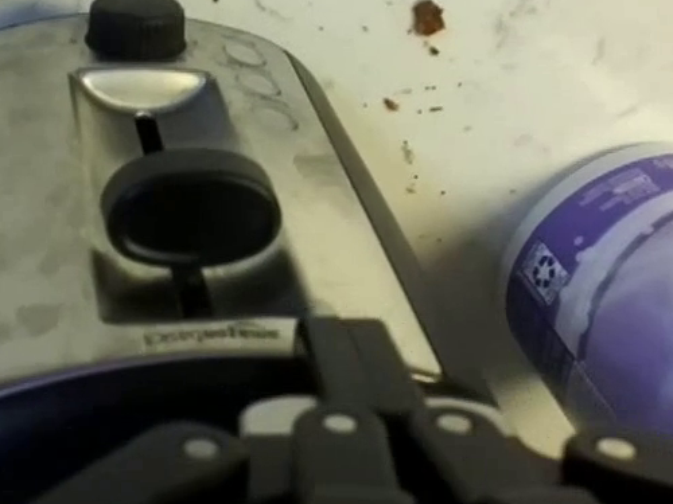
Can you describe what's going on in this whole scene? A silvery metal appliance with black controls, which looks like a toaster, is on a pale surface scattered with brown crumbs. A purple and white container is at the right. Dark jointed gripper parts reach in along the bottom of the view.
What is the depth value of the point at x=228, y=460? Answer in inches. 4.7
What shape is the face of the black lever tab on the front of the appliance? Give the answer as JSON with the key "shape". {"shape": "oval"}
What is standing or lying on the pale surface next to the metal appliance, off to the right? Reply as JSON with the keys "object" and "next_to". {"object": "purple and white container", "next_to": "metal appliance"}
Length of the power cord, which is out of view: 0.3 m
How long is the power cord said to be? 0.3 m
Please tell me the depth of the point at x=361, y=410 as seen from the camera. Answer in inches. 5.4
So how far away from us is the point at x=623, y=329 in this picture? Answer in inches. 13.9
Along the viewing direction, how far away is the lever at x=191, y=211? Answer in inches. 8.0
